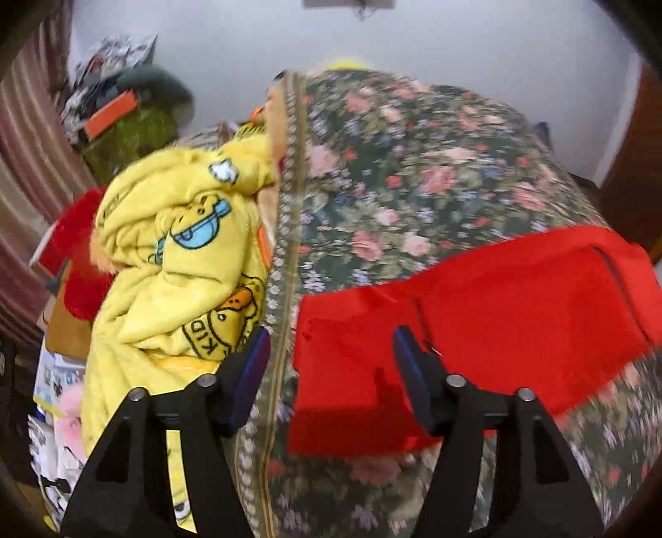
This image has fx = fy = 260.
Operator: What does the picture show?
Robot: Two black grippers reach over a bed with a floral cover, a red cloth item and a crumpled yellow cartoon blanket, with assorted items piled on the left.
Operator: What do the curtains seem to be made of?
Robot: Fabric
Operator: Compute the depth of the spot at pixel <335, 160> in camera coordinates.
Robot: 14.6 inches
Operator: What's the camera depth reading for the spot at pixel <195, 153>?
Robot: 12.4 inches
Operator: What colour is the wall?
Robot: White or pale grey
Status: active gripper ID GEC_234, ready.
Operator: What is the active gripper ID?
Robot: GEC_234
